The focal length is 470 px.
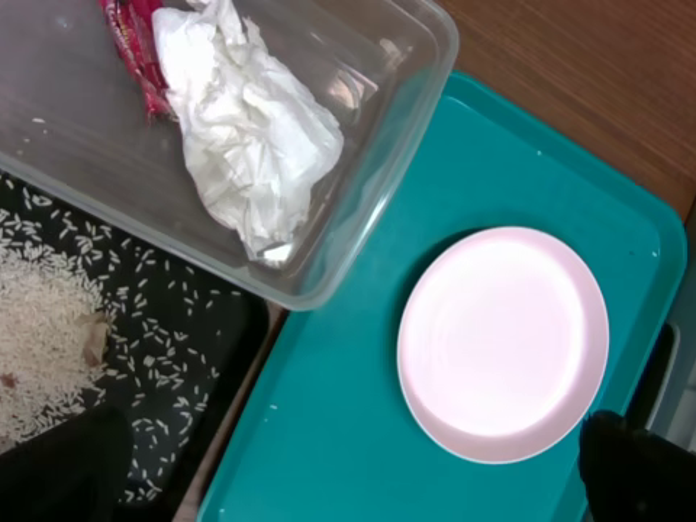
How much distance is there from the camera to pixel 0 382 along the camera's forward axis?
30.6 centimetres

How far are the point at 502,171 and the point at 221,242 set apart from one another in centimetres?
22.9

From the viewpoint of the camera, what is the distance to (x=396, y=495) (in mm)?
372

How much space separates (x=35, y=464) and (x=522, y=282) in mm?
369

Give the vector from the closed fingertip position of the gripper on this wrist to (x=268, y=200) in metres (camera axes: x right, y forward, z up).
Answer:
(-0.052, 0.210, 0.073)

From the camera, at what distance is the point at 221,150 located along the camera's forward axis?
0.967 feet

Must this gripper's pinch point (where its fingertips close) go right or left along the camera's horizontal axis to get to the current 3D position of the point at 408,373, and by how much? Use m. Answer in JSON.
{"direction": "right", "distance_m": 0.045}

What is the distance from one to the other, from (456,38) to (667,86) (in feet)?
0.938

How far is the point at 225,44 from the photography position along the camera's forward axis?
289 millimetres

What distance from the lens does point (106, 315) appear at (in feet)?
1.045

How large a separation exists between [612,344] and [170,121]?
405mm

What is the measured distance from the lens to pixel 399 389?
1.211 feet

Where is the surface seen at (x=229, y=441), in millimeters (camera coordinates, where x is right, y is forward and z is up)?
(-85, 340, -130)

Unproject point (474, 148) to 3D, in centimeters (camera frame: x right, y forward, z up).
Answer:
(10.2, 37.5, 9.0)

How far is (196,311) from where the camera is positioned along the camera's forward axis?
0.333m

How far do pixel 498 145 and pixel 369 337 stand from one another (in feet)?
0.611

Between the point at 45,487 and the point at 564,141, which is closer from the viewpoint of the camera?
the point at 45,487

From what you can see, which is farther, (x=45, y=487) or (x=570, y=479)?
(x=570, y=479)

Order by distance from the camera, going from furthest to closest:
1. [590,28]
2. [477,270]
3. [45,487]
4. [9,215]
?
1. [590,28]
2. [477,270]
3. [9,215]
4. [45,487]

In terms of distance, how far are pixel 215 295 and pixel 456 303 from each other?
0.183 metres

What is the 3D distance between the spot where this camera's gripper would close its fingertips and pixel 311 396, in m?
0.268

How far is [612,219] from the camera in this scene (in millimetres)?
408

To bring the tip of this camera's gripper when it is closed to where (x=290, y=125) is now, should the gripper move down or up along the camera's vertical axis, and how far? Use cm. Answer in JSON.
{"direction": "up", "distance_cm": 12.2}

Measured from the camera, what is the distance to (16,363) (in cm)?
30.7

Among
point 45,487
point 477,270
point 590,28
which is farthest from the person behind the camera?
point 590,28

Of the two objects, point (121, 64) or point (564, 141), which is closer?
point (121, 64)

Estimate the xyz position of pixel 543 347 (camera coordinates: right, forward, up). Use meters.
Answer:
(0.165, 0.392, -0.073)
